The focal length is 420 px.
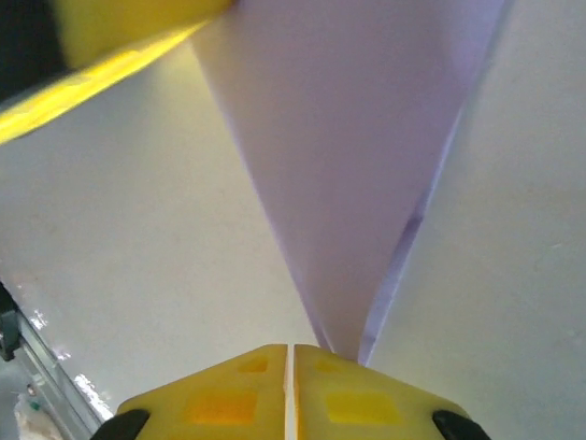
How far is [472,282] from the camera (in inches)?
2.92

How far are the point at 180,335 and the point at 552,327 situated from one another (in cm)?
11.6

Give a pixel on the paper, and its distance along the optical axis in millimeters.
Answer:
[362, 116], 77 millimeters

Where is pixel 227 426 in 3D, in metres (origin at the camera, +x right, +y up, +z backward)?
(-0.009, -0.030, -0.060)

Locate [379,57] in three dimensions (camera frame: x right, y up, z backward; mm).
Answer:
(15, 28, -72)

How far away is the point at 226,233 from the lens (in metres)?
0.113

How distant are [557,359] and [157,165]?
0.106 metres

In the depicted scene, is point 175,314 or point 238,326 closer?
point 238,326

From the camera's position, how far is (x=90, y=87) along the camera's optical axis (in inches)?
3.19

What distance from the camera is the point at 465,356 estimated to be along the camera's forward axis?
8.0 centimetres

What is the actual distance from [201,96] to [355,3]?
46mm

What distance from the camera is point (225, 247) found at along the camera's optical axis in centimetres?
11.5

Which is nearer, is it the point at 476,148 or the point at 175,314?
the point at 476,148

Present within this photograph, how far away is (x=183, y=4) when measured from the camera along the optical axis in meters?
0.071

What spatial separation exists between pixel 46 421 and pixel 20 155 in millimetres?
212

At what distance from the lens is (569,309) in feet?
0.216

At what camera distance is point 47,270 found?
0.713ft

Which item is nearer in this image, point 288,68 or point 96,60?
point 96,60
